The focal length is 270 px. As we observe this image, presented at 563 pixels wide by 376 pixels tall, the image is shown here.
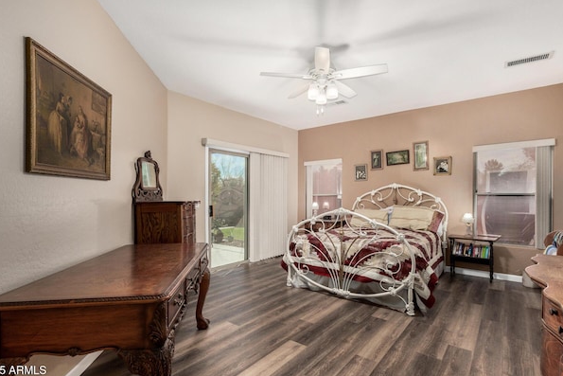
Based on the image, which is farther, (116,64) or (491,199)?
(491,199)

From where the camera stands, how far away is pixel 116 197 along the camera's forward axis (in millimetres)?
2494

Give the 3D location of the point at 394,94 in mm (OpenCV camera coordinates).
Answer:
(1721, -1431, 4096)

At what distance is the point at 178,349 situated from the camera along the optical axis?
2.23 metres

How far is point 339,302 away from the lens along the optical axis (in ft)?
10.5

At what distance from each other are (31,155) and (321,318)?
2692 millimetres

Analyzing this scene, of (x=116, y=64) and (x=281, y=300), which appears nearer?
(x=116, y=64)

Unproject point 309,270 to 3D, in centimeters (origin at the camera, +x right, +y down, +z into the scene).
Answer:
(39, 112, 367)

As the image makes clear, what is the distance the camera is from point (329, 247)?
11.4ft

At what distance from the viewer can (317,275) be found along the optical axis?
12.0 feet

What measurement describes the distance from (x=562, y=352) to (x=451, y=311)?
1950 mm

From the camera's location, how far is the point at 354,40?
262cm

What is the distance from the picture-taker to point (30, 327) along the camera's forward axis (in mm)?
1158

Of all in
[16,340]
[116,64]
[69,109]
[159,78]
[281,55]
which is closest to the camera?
[16,340]

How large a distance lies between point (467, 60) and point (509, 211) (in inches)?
98.5

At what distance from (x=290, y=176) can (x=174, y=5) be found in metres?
4.39

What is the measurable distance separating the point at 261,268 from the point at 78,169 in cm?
345

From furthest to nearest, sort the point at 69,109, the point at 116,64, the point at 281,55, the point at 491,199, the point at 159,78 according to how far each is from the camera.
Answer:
1. the point at 491,199
2. the point at 159,78
3. the point at 281,55
4. the point at 116,64
5. the point at 69,109

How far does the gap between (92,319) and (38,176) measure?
3.01 feet

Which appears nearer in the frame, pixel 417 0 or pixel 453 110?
pixel 417 0

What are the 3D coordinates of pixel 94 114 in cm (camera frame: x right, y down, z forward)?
(-145, -57, 208)

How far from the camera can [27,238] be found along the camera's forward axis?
57.4 inches

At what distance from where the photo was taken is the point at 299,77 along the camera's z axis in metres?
2.83
